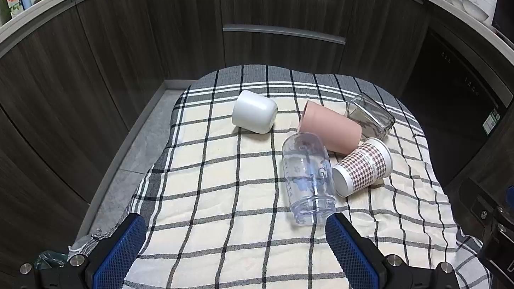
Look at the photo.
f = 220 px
(1) If the white cup at pixel (254, 113) were moved halfway toward the houndstooth paper cup at pixel (370, 162), would it then be right of the houndstooth paper cup at pixel (370, 162) in the camera's view?
Solution: no
(2) To correct an aim that landed on the pink cup at pixel (341, 134) when the white cup at pixel (254, 113) was the target, which way in the image should it move, right or left?
Solution: left
